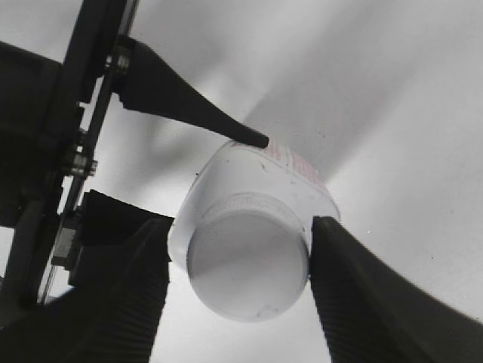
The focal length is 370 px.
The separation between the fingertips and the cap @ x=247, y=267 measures 0.01 metres.
